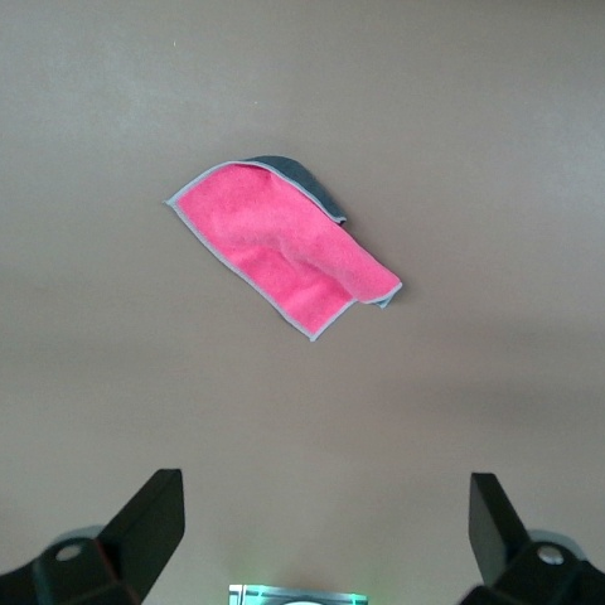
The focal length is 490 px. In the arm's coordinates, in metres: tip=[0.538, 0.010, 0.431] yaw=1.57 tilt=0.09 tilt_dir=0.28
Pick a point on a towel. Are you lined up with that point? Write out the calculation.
Towel: at (261, 213)
Where the gripper would land: (341, 283)
Error right in the image ≈ -0.090 m
Error up in the image ≈ 0.083 m
Image right, in the arm's axes = (cos(yaw), sin(yaw)) = (cos(1.57), sin(1.57)) = (0.001, 1.000)
Image up, in the arm's axes = (-sin(yaw), cos(yaw)) = (-1.000, 0.001)
Move = error right × image right + error up × image up = -0.090 × (0.001, 1.000) + 0.083 × (-1.000, 0.001) = (-0.083, -0.090) m
New position = tip + move = (0.538, 0.010) + (-0.083, -0.090) = (0.455, -0.080) m
Distance to move = √((-0.083)² + (-0.090)²) = 0.122 m
Lined up (within 0.02 m)? 0.122 ≥ 0.02, so no
